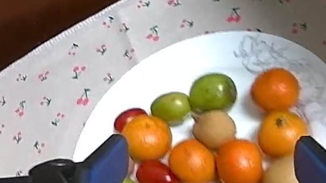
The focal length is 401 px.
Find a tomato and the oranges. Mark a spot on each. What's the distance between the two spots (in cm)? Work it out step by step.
Tomato: at (156, 174), depth ≈ 24.8 cm
Oranges: at (239, 163), depth ≈ 22.4 cm
Gap across the image ≈ 5.4 cm
Depth gap = 24.8 - 22.4 = 2.4 cm
Distance = √(gap across the image² + depth gap²) = √(5.4² + 2.4²) = 5.9 cm
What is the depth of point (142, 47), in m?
0.36
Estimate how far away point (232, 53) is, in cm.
30.9
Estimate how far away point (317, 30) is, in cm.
30.5
